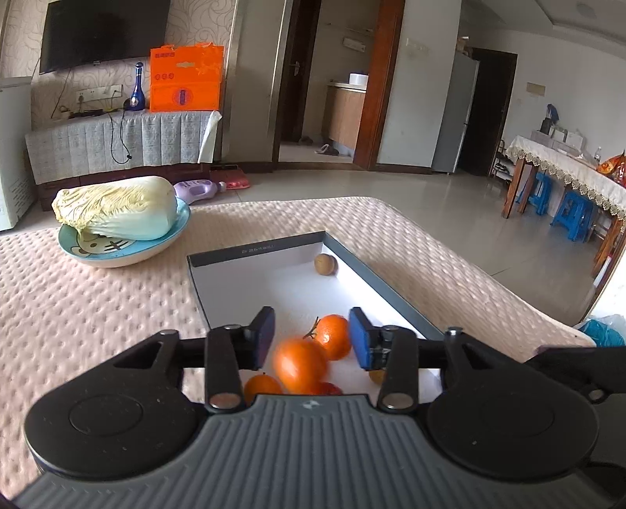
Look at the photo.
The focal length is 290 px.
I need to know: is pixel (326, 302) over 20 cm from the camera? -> Yes.
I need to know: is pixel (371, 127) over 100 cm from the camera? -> Yes.
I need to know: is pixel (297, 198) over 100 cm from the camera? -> Yes.
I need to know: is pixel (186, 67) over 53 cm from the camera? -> Yes.
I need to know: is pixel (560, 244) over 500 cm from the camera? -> No.
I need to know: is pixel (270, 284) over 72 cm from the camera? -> No.
